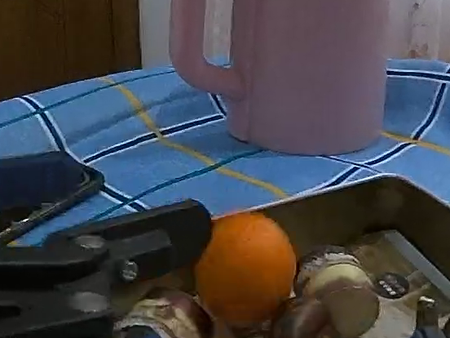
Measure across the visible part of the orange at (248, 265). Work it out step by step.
Real size ≈ 4.6 cm
Opposite edges: (225, 323), (268, 218)
Size in pixels = √((268 - 225)² + (323 - 218)²) = 113 px
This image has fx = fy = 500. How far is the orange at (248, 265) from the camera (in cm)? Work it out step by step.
Depth = focal length × real size / size in pixels = 500 × 4.6 / 113 = 20.4 cm
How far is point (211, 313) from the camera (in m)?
0.202
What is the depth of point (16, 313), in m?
0.076
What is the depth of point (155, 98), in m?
0.436
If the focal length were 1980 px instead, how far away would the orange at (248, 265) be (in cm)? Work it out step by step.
Depth = focal length × real size / size in pixels = 1980 × 4.6 / 113 = 80.6 cm
